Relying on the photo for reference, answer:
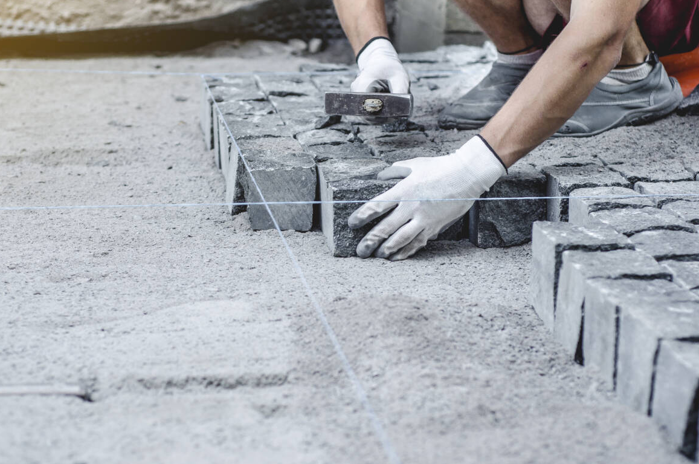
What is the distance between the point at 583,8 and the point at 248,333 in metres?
1.31

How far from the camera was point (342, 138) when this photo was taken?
287 cm

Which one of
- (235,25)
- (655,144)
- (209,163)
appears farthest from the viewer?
(235,25)

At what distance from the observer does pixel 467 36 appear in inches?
207

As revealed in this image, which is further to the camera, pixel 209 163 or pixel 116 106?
pixel 116 106

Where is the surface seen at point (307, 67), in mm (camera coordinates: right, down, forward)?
(-243, -957, 4218)

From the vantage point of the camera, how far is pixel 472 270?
2.25m

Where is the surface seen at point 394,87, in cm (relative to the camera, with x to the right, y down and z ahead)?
(18, -58, 291)

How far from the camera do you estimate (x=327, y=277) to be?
2.16m

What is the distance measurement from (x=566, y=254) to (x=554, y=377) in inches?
11.9

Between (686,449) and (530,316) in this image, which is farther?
(530,316)

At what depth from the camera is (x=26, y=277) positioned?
85.1 inches

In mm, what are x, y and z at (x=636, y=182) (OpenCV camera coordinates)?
(934, -161, 2363)

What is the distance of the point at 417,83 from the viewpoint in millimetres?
3937

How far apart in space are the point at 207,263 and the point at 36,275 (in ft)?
1.67

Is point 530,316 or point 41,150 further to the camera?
point 41,150

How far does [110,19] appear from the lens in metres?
5.15

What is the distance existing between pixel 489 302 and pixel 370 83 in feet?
3.98

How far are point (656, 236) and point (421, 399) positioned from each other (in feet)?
2.77

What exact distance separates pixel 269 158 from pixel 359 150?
1.18ft

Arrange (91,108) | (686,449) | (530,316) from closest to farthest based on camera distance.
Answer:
(686,449), (530,316), (91,108)

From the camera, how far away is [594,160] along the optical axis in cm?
256

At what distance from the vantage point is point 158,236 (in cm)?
251
